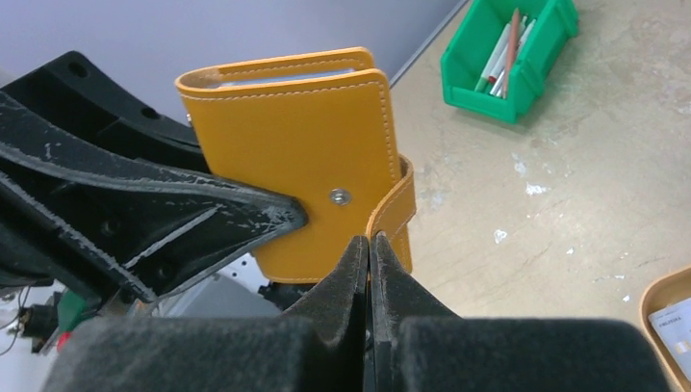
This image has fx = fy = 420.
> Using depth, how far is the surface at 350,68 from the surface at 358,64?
0.3 cm
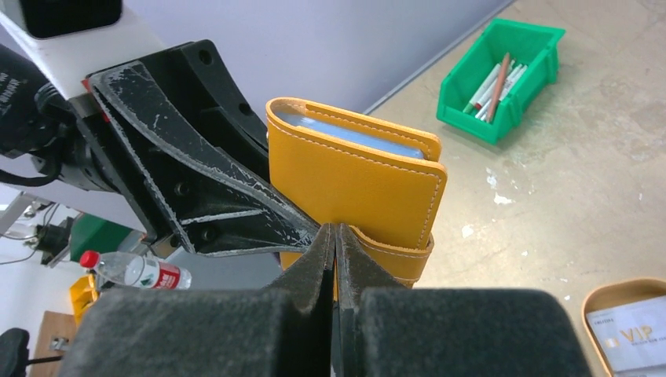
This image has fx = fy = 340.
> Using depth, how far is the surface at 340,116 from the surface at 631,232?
46.0 cm
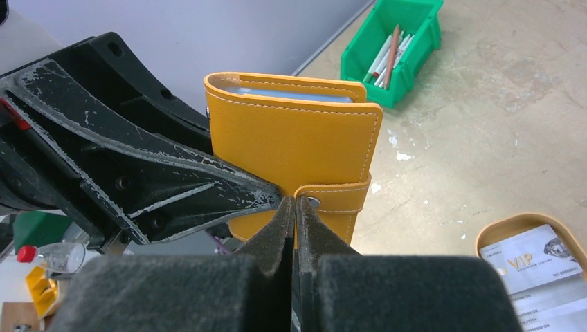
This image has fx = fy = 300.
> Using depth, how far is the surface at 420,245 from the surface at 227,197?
38.2 cm
